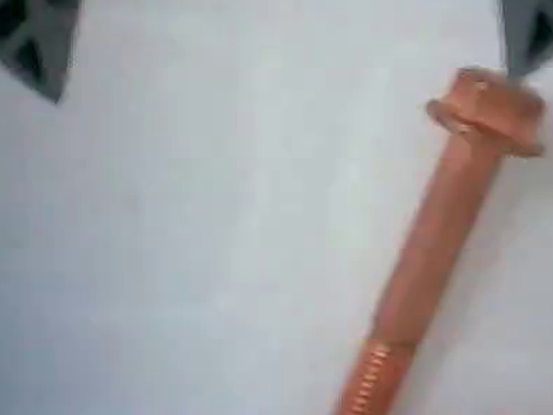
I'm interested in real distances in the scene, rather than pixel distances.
Q: how far away is the point at <182, 93> from the point at <79, 333>
Round it. Tell me briefly.
A: About 9cm, straight-line.
Q: What's the as-the-crow-flies distance from the point at <116, 62> to the point at <364, 130>? Round it. Tell me briefly.
A: I'd say 9cm.
Q: distance from camera to the point at <146, 367>? Round it. Tell me briefly.
A: 22cm.
Q: Say the depth of the point at <116, 62>. Round it. Tell me briefly.
A: 23cm from the camera.
